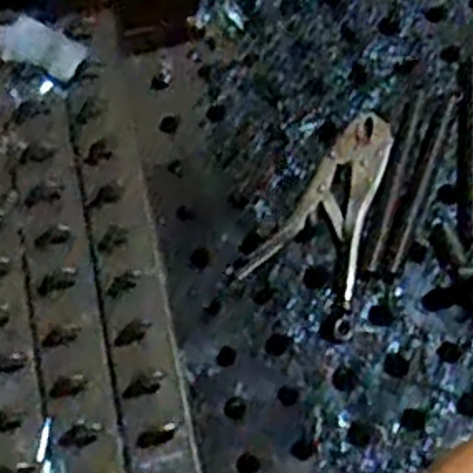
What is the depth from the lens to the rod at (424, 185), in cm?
93.4
